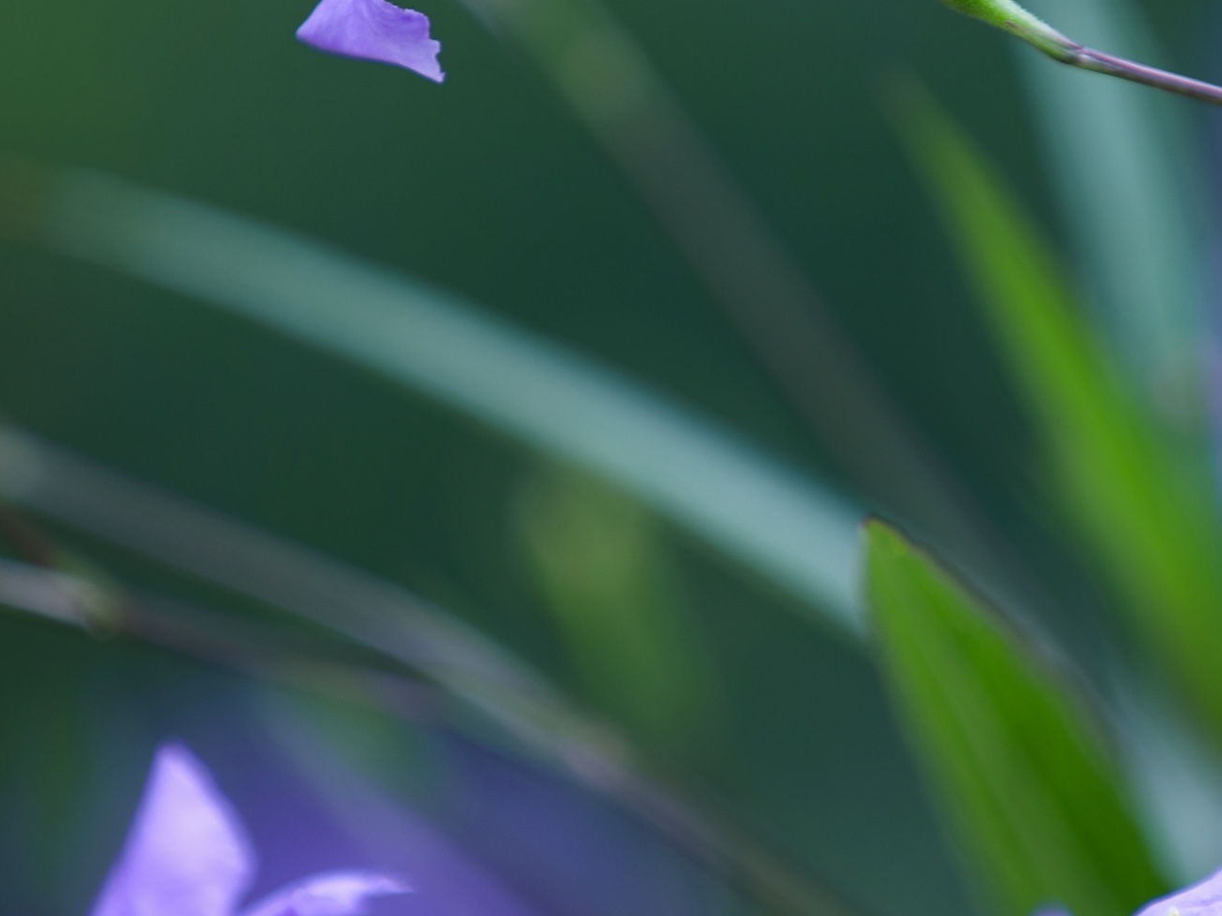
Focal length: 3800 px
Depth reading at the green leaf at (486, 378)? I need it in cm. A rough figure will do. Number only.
33
